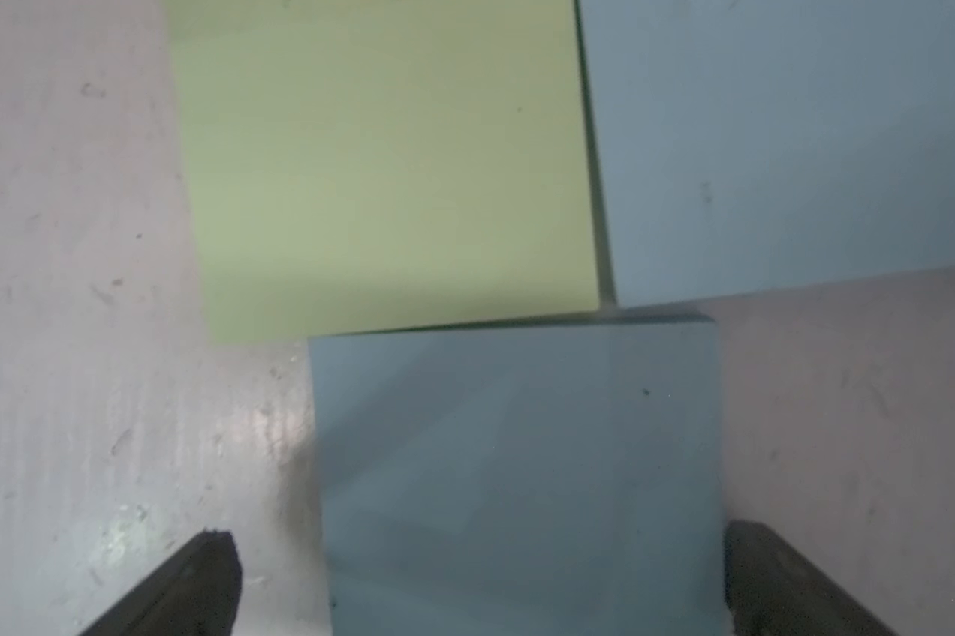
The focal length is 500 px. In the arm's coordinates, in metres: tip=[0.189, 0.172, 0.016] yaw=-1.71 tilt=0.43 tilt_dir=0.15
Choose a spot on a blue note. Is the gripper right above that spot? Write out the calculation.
Blue note: at (522, 451)
Going straight down, the gripper lands at: (459, 544)
Gap right in the image ≈ 0.011 m
Gap up in the image ≈ 0.018 m
Image right, in the arm's axes = (cos(yaw), sin(yaw)) = (cos(-1.71), sin(-1.71)) = (-0.139, -0.990)
Image up, in the arm's axes = (-sin(yaw), cos(yaw)) = (0.990, -0.139)
Move = gap right × image right + gap up × image up = 0.011 × (-0.139, -0.990) + 0.018 × (0.990, -0.139) = (0.016, -0.013) m
Target = tip + move = (0.189, 0.172) + (0.016, -0.013) = (0.205, 0.159) m
Distance to move = √(0.016² + (-0.013)²) = 0.021 m
Lined up (within 0.02 m)? 0.021 ≥ 0.02, so no
